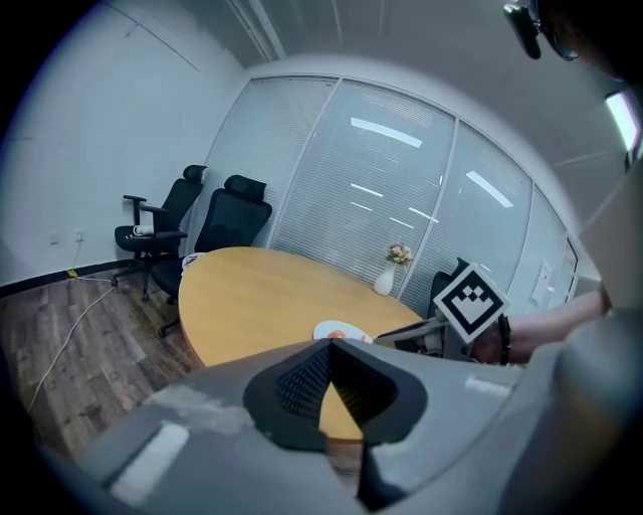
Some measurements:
> How much further away from here is pixel (346, 201) than the table at (271, 297)?
[A] 63 centimetres [B] 174 centimetres [C] 105 centimetres
A
> Find out if pixel (292, 328) is farther than 40 centimetres from the camera
[A] Yes [B] No
B
> Depth of the plate at (335, 326) from the viewer?
[A] 34 centimetres [B] 48 centimetres [C] 67 centimetres
A
> Need depth of pixel (261, 160) from the camera.
[A] 51 centimetres [B] 24 centimetres [C] 223 centimetres [D] 107 centimetres
D
> Is pixel (249, 339) nearer to the camera than pixel (264, 244), or the other way round?
[A] pixel (264, 244) [B] pixel (249, 339)
B
